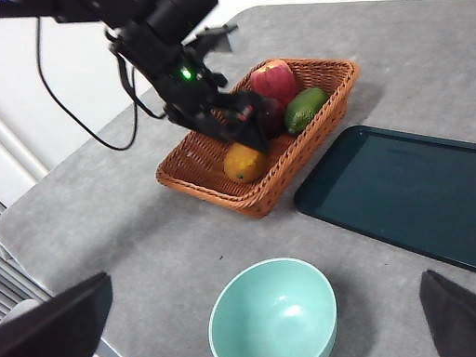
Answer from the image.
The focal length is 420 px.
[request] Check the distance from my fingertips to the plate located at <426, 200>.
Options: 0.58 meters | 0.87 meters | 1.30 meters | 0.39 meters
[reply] 0.39 meters
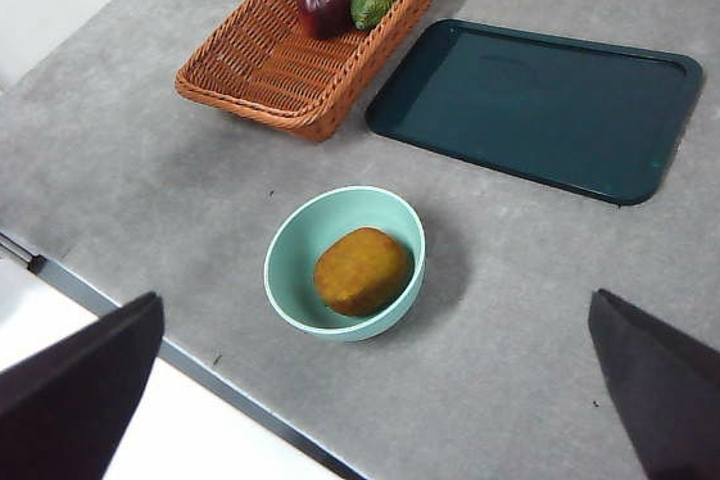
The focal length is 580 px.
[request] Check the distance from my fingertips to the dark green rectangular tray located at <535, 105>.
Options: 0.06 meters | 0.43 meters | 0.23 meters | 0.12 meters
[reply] 0.43 meters
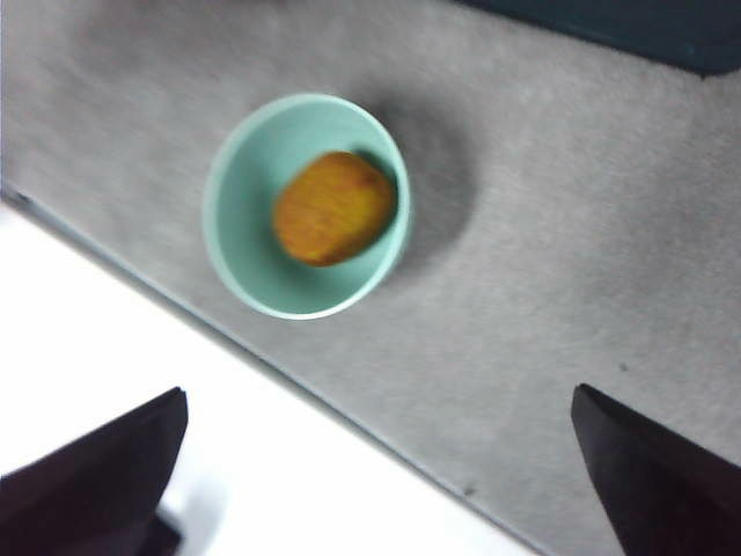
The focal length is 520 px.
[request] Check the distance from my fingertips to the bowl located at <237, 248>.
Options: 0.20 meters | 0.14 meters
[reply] 0.20 meters
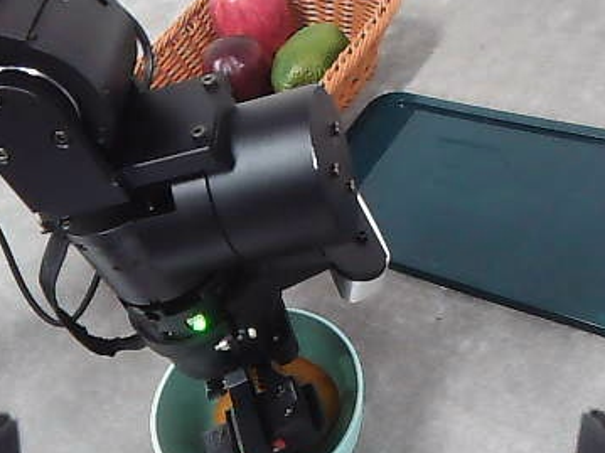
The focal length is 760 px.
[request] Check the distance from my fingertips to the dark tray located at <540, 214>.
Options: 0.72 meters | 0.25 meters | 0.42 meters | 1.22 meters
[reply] 0.42 meters
